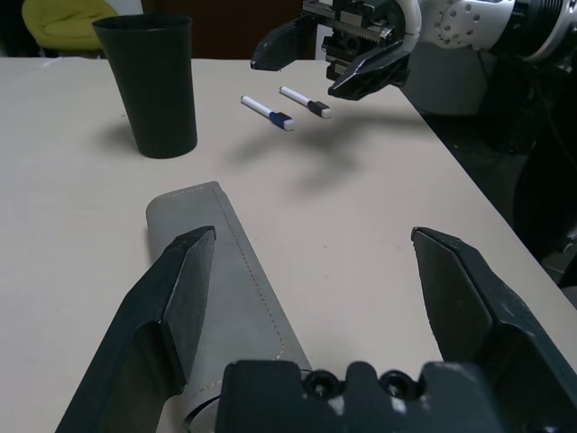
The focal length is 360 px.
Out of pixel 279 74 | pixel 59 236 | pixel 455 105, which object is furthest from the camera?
pixel 455 105

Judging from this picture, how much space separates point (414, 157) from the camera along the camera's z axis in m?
0.355

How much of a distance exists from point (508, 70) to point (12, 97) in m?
2.404

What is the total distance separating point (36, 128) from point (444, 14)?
0.441 metres

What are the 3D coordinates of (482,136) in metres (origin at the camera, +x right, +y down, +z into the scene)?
(1.249, -0.507, 2.267)

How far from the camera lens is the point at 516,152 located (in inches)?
81.59

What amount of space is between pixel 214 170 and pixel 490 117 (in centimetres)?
237.0

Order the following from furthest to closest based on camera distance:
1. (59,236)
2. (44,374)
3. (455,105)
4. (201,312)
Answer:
(455,105), (59,236), (44,374), (201,312)

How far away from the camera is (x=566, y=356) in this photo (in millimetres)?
181

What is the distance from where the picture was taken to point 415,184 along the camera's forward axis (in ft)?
1.034

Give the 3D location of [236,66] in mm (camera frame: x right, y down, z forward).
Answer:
(-91, -261, 619)

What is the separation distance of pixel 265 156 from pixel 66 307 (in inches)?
8.50

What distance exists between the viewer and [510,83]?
80.37 inches

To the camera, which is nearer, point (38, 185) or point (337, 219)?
point (337, 219)

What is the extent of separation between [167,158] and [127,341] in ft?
0.992

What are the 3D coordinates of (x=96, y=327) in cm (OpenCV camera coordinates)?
(-10.7, 6.2, 19.5)

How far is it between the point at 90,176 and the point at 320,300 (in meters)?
0.244

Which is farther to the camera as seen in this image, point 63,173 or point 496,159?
point 496,159

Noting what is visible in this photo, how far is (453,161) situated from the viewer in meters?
0.350

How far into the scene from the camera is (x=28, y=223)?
10.52 inches

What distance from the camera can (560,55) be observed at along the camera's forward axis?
1.081ft

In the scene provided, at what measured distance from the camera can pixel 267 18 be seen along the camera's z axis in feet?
6.758

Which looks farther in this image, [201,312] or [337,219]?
[337,219]
